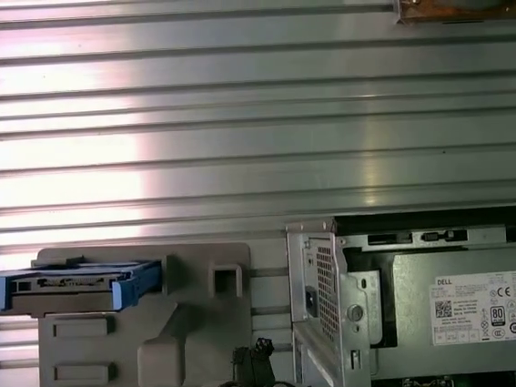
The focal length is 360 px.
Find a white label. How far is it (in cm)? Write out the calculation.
Position in the image: (475, 307)
Endpoints: (474, 275), (478, 341)
Apparent size = √((478 − 474)² + (341 − 275)²) = 66 px
Real size ≈ 4.1 cm
Depth = focal length × real size ÷ apparent size = 360 × 4.1 ÷ 66 = 22.4 cm
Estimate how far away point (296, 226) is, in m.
0.32
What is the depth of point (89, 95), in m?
0.38
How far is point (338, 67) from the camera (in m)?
0.38
